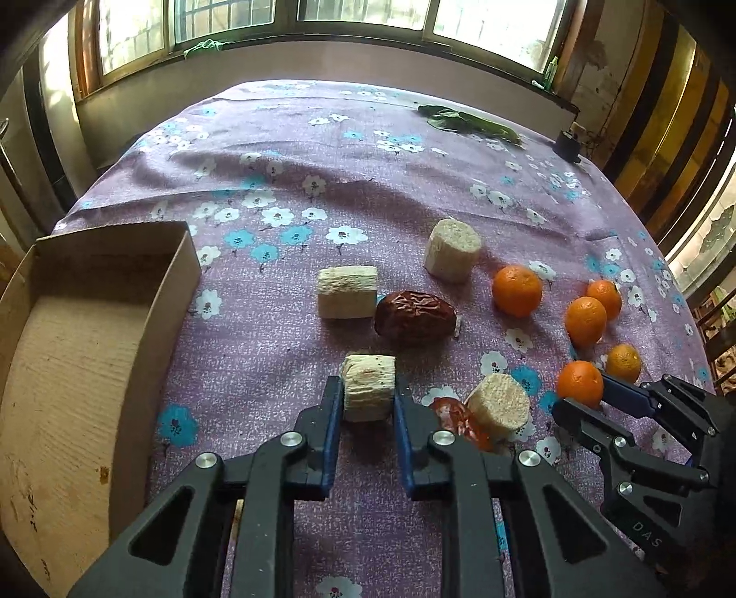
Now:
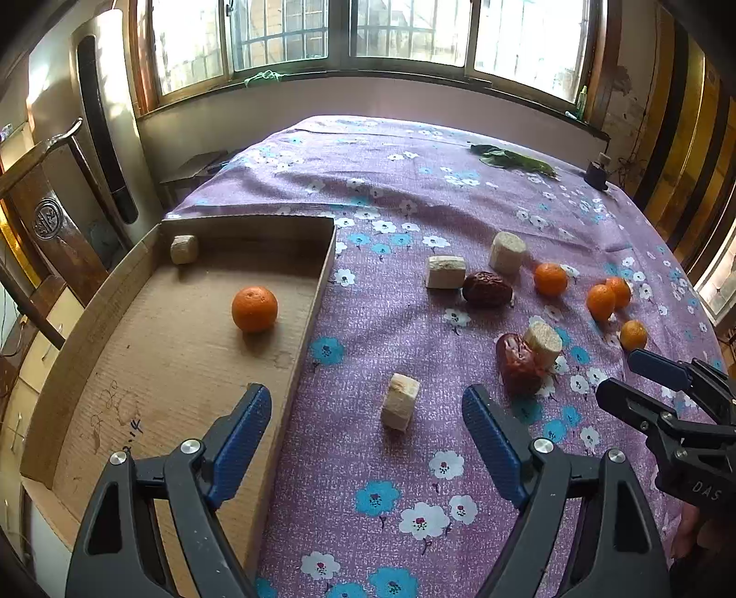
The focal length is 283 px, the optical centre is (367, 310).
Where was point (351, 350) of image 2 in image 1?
[206, 427]
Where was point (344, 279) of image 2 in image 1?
[207, 308]
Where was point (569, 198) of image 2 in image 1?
[538, 169]
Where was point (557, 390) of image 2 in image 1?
hidden
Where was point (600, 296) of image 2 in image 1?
[587, 317]
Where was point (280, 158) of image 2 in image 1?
[184, 135]
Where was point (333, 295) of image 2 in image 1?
[190, 334]
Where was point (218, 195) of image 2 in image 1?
[106, 192]
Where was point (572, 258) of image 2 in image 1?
[545, 250]
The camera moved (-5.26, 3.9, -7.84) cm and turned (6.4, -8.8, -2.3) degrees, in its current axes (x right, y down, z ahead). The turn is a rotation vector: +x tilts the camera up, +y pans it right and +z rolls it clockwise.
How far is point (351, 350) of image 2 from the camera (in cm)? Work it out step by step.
In image 1: (206, 427)
Lens distortion: too large to triangulate
Depth ≈ 19.6 cm
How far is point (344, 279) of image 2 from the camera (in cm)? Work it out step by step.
In image 1: (207, 308)
Lens distortion: too large to triangulate
Depth ≈ 24.1 cm
